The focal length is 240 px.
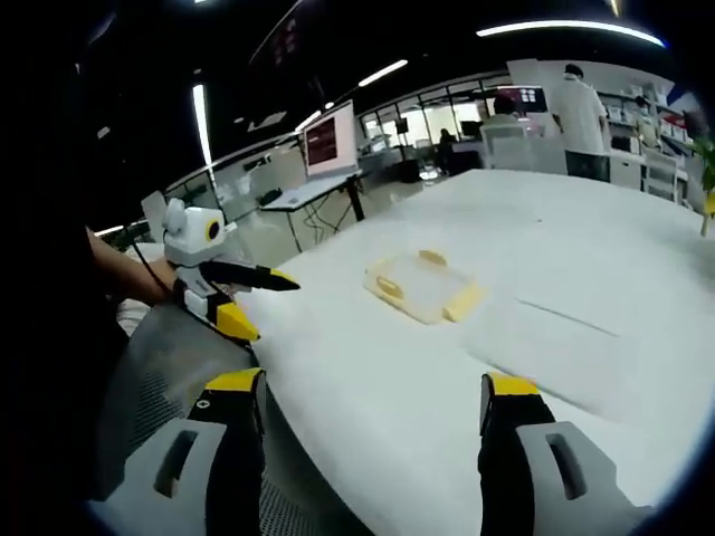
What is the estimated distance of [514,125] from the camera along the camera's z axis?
1.495 metres

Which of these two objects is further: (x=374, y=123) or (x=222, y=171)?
(x=374, y=123)

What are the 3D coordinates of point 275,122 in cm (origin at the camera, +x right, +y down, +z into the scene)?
(-216.4, -359.5, 454.5)

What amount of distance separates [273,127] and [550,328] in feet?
20.178

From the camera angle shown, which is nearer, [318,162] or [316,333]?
[316,333]

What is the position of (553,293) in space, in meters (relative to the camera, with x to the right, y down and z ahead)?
(0.256, 0.028, 0.250)

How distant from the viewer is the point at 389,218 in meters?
0.686

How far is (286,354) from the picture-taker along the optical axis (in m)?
0.312

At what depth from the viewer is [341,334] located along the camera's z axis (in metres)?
0.321

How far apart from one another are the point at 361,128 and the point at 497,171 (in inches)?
201.69

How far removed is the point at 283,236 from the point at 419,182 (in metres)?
2.934

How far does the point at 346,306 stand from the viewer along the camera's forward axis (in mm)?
374

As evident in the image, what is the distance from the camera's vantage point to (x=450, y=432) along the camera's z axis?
163 millimetres

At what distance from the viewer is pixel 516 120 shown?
1527 millimetres

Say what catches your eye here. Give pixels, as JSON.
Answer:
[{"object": "mesh chair seat", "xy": [168, 367]}]

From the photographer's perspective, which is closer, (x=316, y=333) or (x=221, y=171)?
(x=316, y=333)

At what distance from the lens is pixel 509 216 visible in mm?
482

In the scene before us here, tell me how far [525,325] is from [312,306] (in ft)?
1.079
